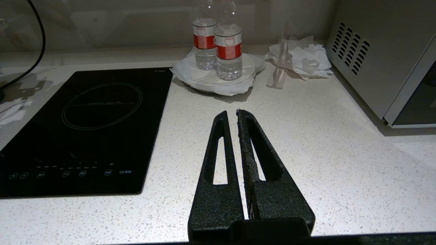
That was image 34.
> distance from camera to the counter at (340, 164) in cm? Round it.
39
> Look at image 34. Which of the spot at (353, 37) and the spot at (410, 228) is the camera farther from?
spot at (353, 37)
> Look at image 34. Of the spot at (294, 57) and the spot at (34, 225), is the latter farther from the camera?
no
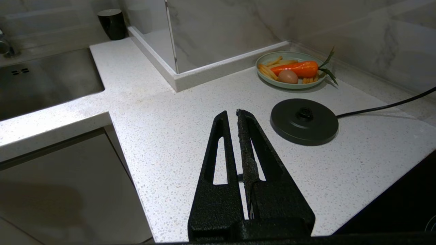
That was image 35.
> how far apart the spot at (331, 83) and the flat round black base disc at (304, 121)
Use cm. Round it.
20
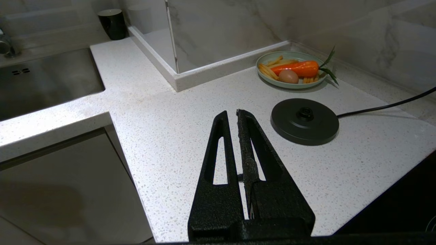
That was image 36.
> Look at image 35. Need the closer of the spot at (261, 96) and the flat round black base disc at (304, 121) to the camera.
flat round black base disc at (304, 121)
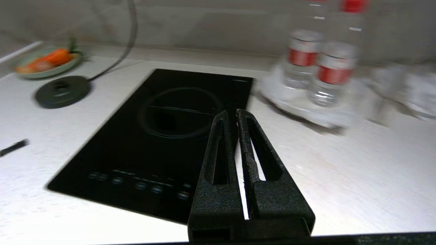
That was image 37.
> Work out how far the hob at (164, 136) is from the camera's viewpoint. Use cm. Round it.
46
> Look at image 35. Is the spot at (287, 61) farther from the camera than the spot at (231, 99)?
yes
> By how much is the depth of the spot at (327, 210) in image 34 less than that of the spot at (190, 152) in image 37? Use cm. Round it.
9
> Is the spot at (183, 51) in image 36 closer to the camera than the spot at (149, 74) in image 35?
yes
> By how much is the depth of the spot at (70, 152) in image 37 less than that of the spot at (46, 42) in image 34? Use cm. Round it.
24
